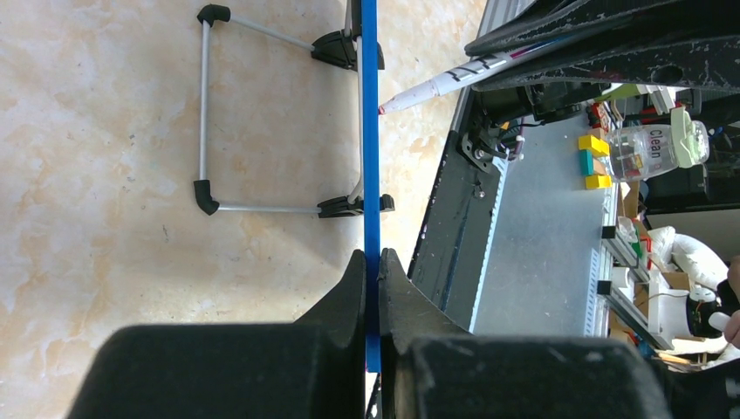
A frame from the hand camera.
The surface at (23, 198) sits 20.7 centimeters from the camera.
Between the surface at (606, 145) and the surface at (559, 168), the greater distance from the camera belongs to the surface at (606, 145).
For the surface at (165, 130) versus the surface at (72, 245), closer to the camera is the surface at (72, 245).
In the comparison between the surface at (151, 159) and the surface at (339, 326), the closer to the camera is the surface at (339, 326).
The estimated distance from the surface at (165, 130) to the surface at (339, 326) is 24.2 centimeters.
